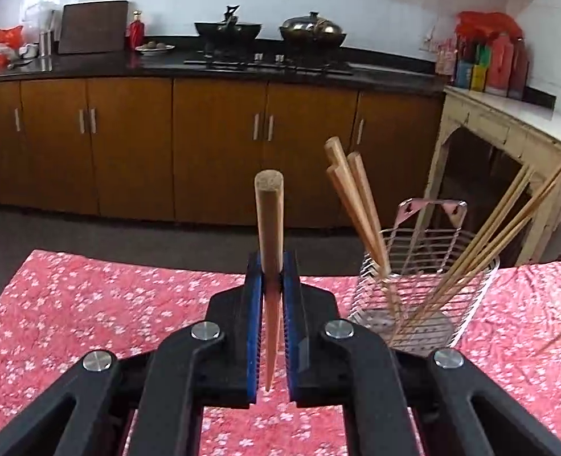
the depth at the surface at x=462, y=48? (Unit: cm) 161.4 cm
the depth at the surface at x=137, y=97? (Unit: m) 1.237 m
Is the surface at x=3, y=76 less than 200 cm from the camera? yes
